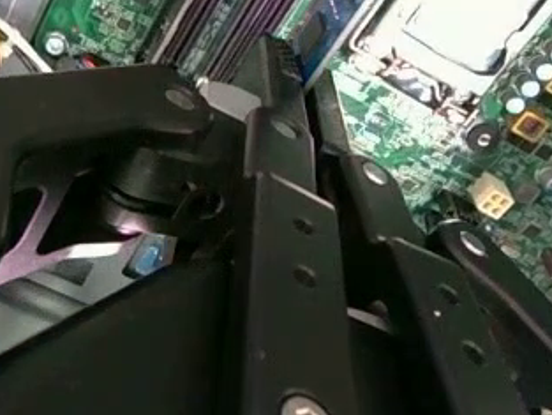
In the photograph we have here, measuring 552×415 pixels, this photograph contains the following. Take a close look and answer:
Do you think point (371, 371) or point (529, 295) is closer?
point (371, 371)

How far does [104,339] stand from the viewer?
0.243 feet

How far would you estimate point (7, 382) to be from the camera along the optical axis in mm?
65

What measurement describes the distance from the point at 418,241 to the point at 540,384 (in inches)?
1.09

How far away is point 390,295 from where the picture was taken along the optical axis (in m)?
0.10

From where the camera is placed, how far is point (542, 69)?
233mm

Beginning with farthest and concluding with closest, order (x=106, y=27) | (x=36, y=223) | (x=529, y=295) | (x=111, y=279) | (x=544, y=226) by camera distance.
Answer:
(x=111, y=279) > (x=544, y=226) > (x=106, y=27) > (x=529, y=295) > (x=36, y=223)

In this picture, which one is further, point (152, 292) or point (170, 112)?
point (170, 112)

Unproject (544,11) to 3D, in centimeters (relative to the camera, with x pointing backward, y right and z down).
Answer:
(-22.2, 8.5, -6.2)

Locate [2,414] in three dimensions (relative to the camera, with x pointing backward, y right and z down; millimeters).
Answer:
(-62, -24, 18)

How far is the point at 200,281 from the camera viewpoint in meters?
0.09

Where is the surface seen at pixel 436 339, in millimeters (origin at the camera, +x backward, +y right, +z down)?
(-89, 20, 16)

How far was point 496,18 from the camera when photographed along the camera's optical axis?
22.4 centimetres

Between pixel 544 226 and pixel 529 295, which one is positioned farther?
pixel 544 226

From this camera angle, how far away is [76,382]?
0.07 metres

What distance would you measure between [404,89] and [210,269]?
0.540 ft

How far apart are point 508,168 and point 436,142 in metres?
0.03

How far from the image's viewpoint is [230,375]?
0.239 feet

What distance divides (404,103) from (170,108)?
5.91 inches

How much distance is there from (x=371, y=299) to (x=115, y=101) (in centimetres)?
4.9

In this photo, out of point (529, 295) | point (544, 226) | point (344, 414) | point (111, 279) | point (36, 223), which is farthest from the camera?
point (111, 279)

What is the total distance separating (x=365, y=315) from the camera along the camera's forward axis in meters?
0.10

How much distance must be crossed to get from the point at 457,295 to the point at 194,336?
4.0 centimetres
